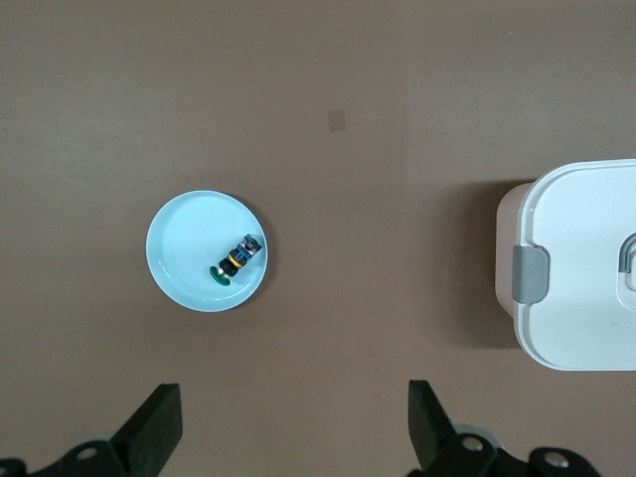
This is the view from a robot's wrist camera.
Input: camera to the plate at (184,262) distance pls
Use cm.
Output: 59.4cm.
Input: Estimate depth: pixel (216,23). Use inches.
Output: 21.4in.
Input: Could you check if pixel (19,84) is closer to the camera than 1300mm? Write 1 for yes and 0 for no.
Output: 1
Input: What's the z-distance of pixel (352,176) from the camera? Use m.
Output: 0.566m.
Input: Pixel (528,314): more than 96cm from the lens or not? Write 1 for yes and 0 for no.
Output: 0
